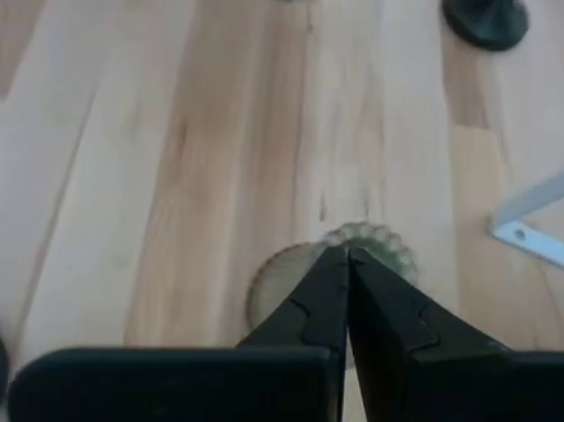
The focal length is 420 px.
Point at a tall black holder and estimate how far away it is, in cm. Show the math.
Location: (482, 5)
Opposite edges: (442, 5), (523, 5)
Size in pixels = 523 - 442 = 81 px
Physical size ~ 6.3 cm
Depth = focal length * physical size / size in pixels = 420 * 6.3 / 81 = 32.7 cm
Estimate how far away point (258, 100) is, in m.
0.26
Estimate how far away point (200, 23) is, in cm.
27.3
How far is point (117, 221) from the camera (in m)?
0.22
